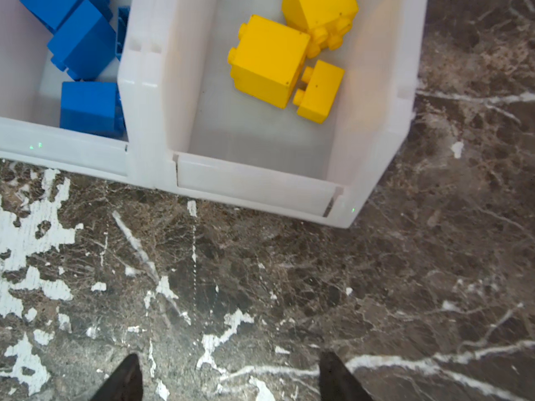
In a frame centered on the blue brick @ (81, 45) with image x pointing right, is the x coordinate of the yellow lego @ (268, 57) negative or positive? Positive.
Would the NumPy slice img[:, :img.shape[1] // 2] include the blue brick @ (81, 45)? Yes.
